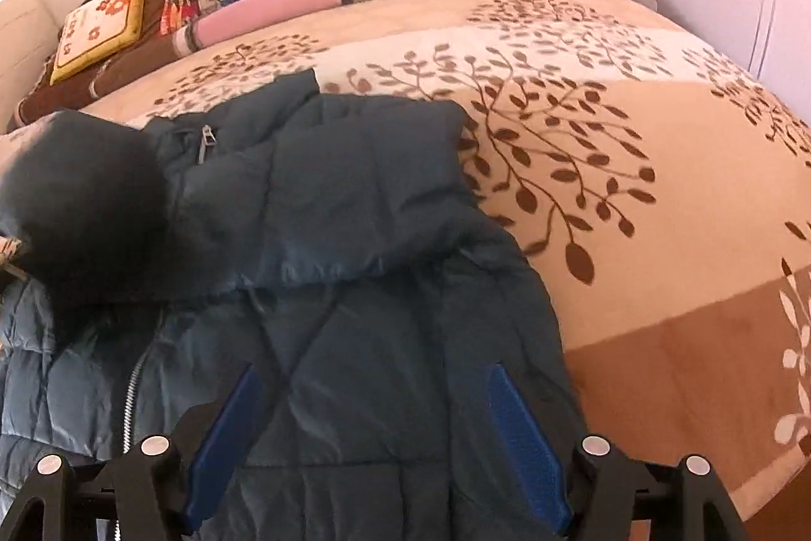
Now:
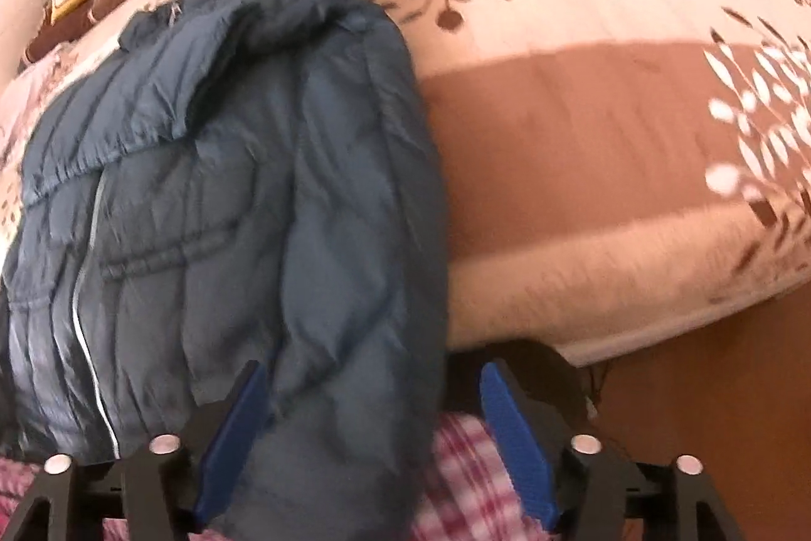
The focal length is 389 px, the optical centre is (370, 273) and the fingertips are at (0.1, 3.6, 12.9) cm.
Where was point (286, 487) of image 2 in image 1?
out of view
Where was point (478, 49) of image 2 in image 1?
[617, 316]
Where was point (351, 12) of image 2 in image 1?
[483, 243]
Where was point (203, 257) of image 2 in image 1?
out of view
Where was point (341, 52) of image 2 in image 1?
[479, 306]
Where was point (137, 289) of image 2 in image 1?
out of view
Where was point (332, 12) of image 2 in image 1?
[461, 239]
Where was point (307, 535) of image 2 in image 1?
out of view
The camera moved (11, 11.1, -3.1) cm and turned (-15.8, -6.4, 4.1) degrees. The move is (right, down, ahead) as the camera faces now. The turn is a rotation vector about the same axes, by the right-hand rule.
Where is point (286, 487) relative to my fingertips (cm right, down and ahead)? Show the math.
Match in image 1: out of view, so can't triangulate
Estimated depth ≈ 15.4 cm
Right of the camera ≈ -3.8 cm
Down from the camera ≈ 9.7 cm
From the fingertips = (right, down, depth) - fingertips = (-3.8, 9.7, 15.4) - (0.1, 3.6, 12.9) = (-3.9, 6.1, 2.5) cm
Between the fingers? no
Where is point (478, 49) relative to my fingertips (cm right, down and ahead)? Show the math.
Match in image 1: (617, 316)
Lens distortion: too large to triangulate
Estimated depth ≈ 22.7 cm
Right of the camera ≈ 7.4 cm
Down from the camera ≈ -15.3 cm
From the fingertips = (right, down, depth) - fingertips = (7.4, -15.3, 22.7) - (0.1, 3.6, 12.9) = (7.3, -18.9, 9.8) cm
Between the fingers? no
